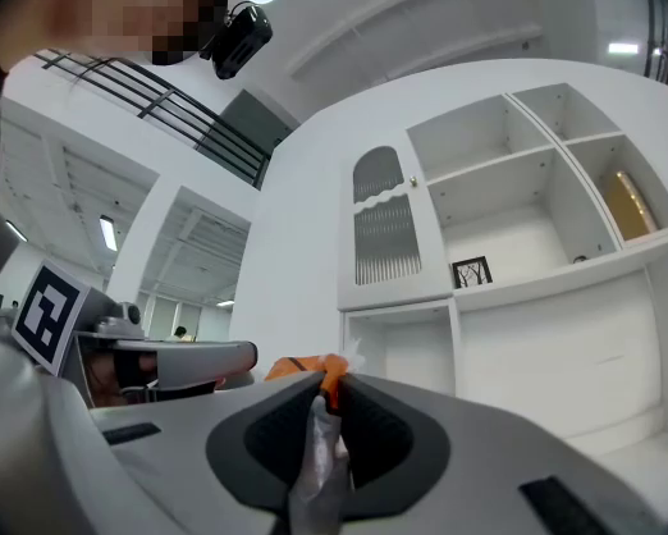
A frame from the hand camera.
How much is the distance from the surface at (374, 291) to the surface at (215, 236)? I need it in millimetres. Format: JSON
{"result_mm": 2638}
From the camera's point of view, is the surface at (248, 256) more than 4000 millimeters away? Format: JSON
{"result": false}
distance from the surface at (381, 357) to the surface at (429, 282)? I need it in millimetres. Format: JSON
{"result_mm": 332}
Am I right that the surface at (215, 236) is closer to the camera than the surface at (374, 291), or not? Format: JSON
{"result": false}
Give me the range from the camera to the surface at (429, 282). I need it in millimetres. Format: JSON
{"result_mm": 399}
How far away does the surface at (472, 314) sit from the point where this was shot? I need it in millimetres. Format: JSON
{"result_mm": 507}
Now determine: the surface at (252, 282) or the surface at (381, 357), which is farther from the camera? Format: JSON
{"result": "surface at (252, 282)"}
